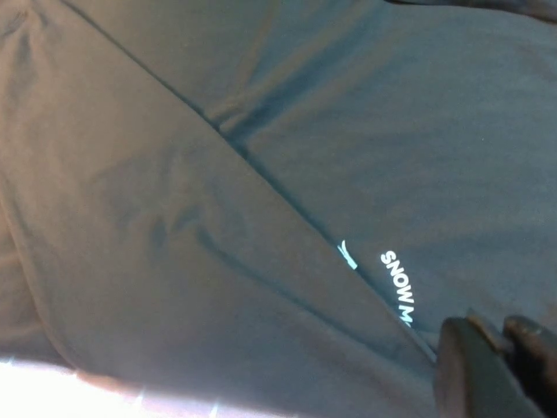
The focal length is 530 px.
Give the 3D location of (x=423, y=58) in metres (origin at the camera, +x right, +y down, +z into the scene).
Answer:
(0.111, -0.115, 0.402)

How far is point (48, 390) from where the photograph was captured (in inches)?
13.29

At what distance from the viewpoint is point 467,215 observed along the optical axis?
342mm

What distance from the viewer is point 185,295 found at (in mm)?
348

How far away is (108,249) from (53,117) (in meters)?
0.135

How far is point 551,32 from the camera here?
1.289 feet

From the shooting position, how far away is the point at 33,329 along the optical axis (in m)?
0.357

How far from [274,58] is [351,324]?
22.1cm

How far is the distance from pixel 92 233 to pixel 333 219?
0.172 meters

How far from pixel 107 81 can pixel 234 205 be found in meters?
0.165

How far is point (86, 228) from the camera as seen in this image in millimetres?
383

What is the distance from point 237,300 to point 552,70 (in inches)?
10.94

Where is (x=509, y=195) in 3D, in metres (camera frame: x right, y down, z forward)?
(0.151, -0.009, 0.343)

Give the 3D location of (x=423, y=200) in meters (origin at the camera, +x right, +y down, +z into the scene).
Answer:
(0.097, -0.006, 0.352)

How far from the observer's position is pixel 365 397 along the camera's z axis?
303 mm

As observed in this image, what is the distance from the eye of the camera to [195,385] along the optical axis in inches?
12.69

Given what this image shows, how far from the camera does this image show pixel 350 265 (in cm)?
34.0

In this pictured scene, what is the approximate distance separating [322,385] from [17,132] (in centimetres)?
31.4
